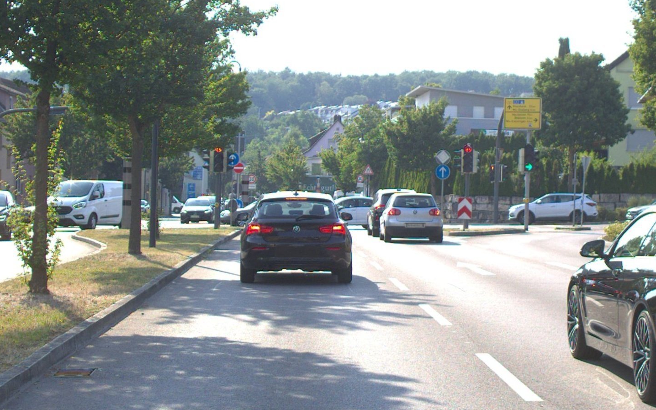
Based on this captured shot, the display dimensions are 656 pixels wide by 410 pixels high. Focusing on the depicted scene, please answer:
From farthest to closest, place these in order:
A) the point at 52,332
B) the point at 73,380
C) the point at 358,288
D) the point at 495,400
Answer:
the point at 358,288 > the point at 52,332 > the point at 73,380 > the point at 495,400

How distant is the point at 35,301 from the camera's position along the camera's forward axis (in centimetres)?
1806

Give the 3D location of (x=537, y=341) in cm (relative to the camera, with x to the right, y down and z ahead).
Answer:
(206, 133, 1537)

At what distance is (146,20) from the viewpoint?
1913 centimetres

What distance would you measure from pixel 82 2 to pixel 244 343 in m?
4.95

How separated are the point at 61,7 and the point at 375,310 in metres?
5.18

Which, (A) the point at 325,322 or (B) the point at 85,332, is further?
(A) the point at 325,322

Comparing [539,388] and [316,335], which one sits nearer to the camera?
[539,388]

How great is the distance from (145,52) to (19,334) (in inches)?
258

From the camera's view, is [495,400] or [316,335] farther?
[316,335]

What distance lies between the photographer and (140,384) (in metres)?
11.7

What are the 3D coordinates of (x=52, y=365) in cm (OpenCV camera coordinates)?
(-211, 122, 1202)

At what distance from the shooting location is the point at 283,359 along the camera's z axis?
45.0 ft

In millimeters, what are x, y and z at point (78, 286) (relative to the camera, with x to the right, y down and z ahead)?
(-3425, 1114, 21487)

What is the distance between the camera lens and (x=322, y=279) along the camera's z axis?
85.3ft

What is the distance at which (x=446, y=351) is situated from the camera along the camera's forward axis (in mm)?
14361

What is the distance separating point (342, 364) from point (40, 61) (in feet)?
23.0

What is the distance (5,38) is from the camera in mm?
17733

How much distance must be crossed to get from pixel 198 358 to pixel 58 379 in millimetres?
1990

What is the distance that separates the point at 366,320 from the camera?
17626mm

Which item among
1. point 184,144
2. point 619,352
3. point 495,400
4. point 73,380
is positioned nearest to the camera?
point 495,400

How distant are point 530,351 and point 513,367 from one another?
4.09 feet

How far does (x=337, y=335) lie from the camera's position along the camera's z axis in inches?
624
